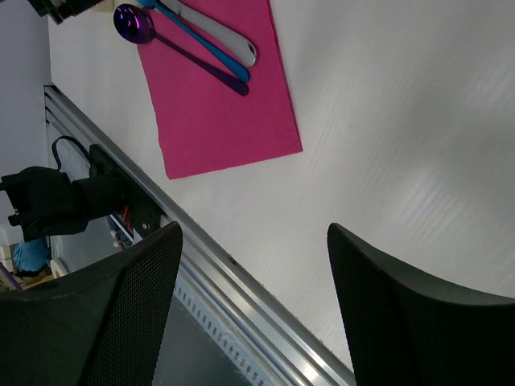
1. Which way along the left-right axis of the frame is the hand from the purple spoon located at [133, 23]?
Right
2. I need the purple spoon located at [133, 23] at the paper located at [213, 129]. Do I move it left or right in the picture?
Right
3. Will moving the gripper forward by 14 centimetres overshoot the purple spoon located at [133, 23] at the fingertips? Yes or no?
No
4. Image question: is the paper located at [213, 129] up or down from the purple spoon located at [133, 23]?
Down
